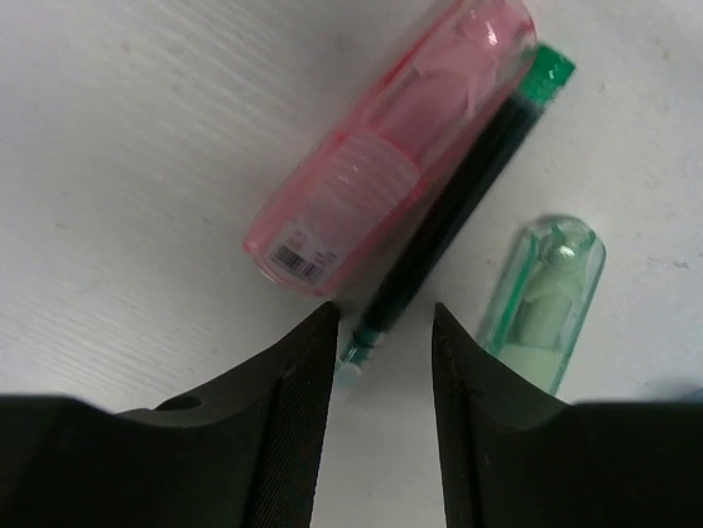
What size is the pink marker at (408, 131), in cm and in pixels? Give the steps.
Actual size ≈ 8.5 cm
Edges: (274, 279), (523, 6)
Apparent size = sqrt((523 - 274)^2 + (279 - 6)^2) = 369 px
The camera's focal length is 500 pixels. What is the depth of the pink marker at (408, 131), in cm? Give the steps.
Depth = focal length * actual size / apparent size = 500 * 8.5 / 369 = 11.5 cm
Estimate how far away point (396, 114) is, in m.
0.108
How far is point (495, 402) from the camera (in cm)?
7.8
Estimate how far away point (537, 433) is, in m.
0.042
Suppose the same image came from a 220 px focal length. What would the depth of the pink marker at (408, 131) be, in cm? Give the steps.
Depth = focal length * actual size / apparent size = 220 * 8.5 / 369 = 5.1 cm
